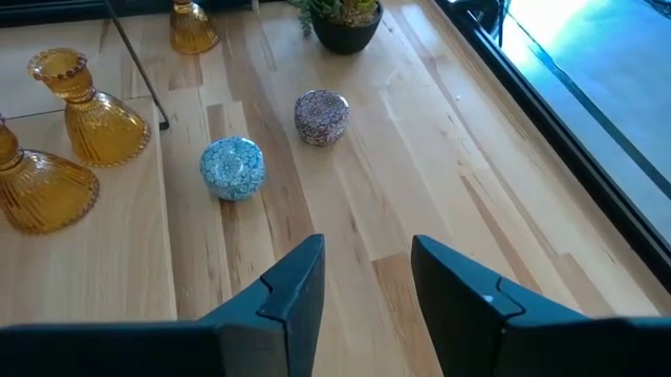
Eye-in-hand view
**Question:** What is the lateral distance, with direction, from the gripper tips to the pink patterned holder at (322, 108)?
**Answer:** left: 34 mm

**Question:** The pale blue holder at (232, 158) — how far ahead of the fingertips along the approach axis?
**Answer:** 231 mm

**Question:** How much approach distance remains between the fingertips and the pink patterned holder at (322, 108)?
**Answer:** 297 mm

